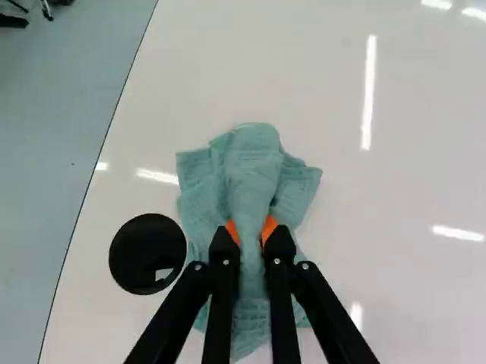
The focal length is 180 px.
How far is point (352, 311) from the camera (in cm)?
19.3
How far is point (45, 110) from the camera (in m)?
1.056
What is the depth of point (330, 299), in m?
0.101
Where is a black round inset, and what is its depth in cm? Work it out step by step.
Position in the image: (137, 251)
Edge pixels: (147, 214), (147, 294)
Span in the image = 294 - 214 = 80 px
Actual span ≈ 8.9 cm
Distance = focal length * actual span / span in the image = 180 * 8.9 / 80 = 20.0 cm
